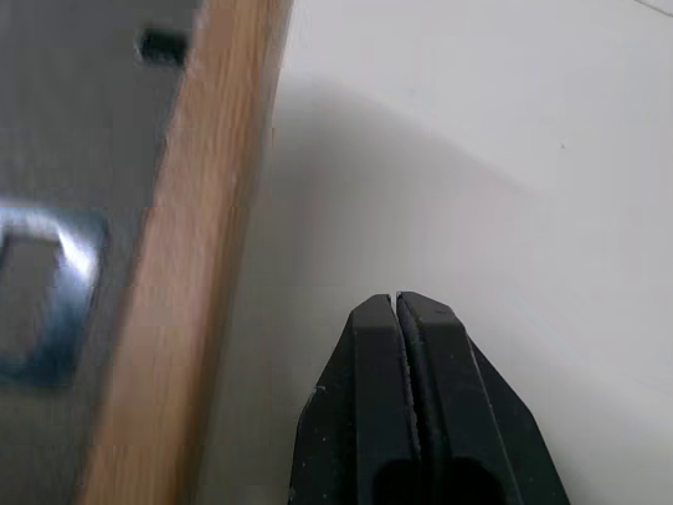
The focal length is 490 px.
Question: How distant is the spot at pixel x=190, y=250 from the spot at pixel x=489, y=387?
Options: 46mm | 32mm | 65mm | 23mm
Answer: 46mm

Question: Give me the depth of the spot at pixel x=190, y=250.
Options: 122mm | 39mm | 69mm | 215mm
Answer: 69mm

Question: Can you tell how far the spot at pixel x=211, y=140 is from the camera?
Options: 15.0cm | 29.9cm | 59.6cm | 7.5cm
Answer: 7.5cm

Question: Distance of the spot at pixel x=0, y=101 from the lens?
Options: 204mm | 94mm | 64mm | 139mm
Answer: 94mm

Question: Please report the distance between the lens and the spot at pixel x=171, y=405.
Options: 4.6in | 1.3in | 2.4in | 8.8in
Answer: 2.4in

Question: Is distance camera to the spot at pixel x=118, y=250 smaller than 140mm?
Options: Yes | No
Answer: Yes

